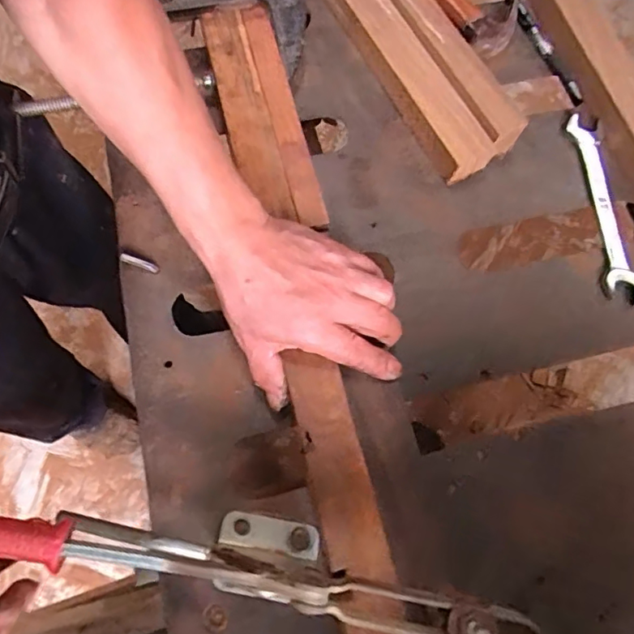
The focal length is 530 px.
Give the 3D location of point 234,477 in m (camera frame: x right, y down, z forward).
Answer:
(-0.062, 0.118, 0.401)

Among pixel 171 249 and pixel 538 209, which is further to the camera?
pixel 538 209

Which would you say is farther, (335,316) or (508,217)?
(508,217)

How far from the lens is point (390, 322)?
394 mm

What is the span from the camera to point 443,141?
471mm

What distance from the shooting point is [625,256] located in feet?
1.559

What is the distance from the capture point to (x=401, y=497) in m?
0.397

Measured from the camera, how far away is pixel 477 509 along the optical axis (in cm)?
41.5

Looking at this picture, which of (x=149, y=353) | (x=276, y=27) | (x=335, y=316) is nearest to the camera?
(x=335, y=316)

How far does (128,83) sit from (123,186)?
0.161 meters

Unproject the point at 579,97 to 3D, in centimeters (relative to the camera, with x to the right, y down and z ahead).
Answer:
(25.6, -21.6, 51.5)

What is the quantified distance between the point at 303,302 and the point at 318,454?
4.16 inches

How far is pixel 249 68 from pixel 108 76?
18.8 cm

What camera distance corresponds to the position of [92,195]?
0.598 meters

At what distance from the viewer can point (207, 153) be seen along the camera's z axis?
1.101 ft

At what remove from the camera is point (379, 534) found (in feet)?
1.198

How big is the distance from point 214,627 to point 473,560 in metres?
0.186

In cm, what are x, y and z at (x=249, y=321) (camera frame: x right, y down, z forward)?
(-4.7, 0.2, 36.3)

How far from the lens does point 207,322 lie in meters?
0.426

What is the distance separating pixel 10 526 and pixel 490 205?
1.408 feet

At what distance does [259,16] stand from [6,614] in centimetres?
48.5

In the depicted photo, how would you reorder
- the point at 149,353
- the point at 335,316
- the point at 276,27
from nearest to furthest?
1. the point at 335,316
2. the point at 149,353
3. the point at 276,27

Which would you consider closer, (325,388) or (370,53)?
(325,388)
